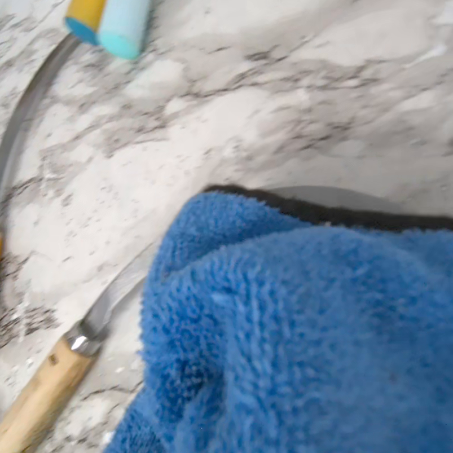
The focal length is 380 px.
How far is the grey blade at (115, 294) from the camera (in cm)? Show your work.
Actual size ≈ 5.6 cm
Endpoints: (87, 335), (152, 243)
Apparent size = √((152 − 87)² + (335 − 243)²) = 113 px
Depth = focal length × actual size ÷ apparent size = 380 × 5.6 ÷ 113 = 18.8 cm
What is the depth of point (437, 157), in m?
0.141
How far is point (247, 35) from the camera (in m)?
0.199
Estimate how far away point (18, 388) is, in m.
0.230
